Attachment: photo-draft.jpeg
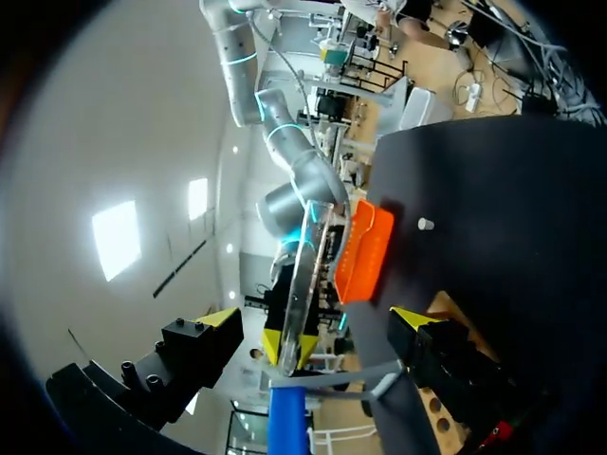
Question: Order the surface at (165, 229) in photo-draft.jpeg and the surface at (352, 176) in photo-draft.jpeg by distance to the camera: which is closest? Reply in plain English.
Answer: It looks like the surface at (165, 229) in photo-draft.jpeg is nearer.

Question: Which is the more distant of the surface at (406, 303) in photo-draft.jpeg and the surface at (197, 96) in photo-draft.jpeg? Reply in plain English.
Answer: The surface at (197, 96) in photo-draft.jpeg is deeper.

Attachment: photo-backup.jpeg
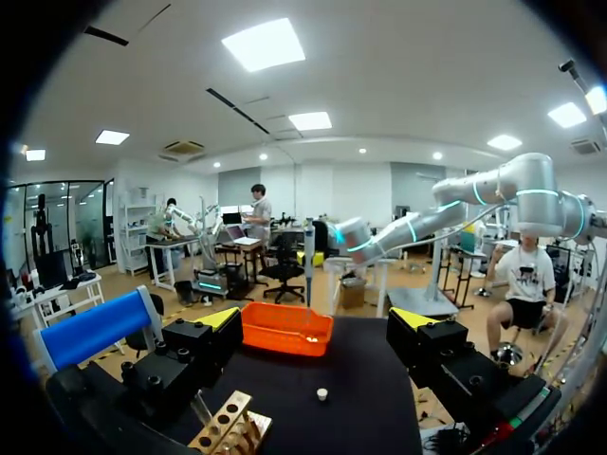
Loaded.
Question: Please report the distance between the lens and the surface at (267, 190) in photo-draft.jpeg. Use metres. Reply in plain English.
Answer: Around 5.14 m.

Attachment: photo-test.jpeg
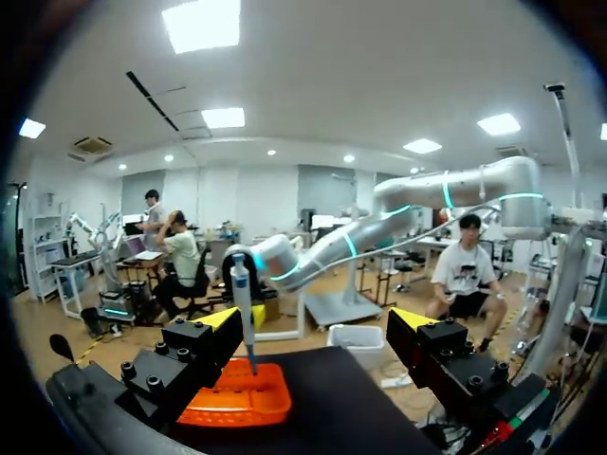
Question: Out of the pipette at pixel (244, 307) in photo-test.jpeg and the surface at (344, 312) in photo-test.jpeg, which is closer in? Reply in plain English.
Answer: The closer one is the pipette at pixel (244, 307) in photo-test.jpeg.

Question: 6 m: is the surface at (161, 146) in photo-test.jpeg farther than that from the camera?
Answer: No

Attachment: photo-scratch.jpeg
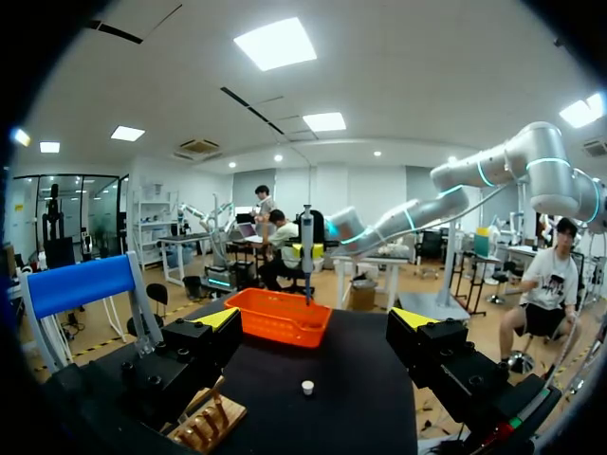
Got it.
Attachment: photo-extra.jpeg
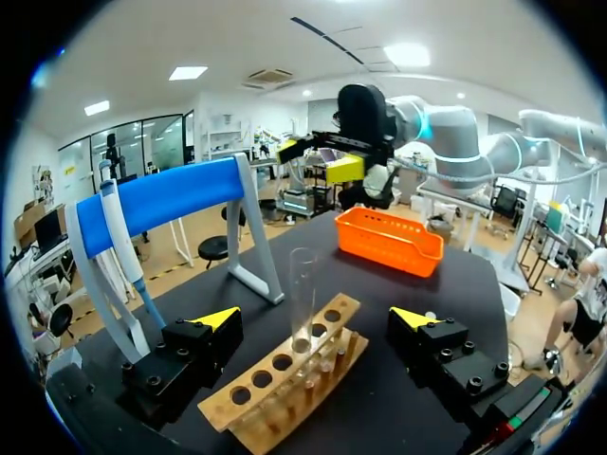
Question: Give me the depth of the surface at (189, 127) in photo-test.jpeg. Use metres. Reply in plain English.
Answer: Estimated at 2.45 m.

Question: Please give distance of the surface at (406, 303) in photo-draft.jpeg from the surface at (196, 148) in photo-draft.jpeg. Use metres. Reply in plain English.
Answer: Somewhere around 3.29 m.

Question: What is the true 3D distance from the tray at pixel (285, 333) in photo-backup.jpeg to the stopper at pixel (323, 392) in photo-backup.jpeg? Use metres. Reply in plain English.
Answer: 0.19 m

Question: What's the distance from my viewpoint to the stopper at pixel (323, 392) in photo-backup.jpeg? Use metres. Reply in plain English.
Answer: It's about 0.34 m away.

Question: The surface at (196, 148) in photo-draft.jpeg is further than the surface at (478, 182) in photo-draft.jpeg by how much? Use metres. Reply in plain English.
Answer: Just about 2.29 m.

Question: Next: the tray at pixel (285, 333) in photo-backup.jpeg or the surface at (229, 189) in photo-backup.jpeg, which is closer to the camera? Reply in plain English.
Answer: It's the tray at pixel (285, 333) in photo-backup.jpeg.

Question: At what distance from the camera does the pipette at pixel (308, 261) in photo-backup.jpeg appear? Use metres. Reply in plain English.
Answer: Depth: 0.49 m.

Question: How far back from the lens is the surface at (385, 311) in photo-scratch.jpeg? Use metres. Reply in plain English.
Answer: The depth is 2.19 m.

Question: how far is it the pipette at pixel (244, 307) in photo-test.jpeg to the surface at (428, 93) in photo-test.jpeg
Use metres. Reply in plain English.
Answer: Somewhere around 2.70 m.

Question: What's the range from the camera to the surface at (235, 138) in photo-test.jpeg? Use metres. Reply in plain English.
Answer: 3.14 m or so.

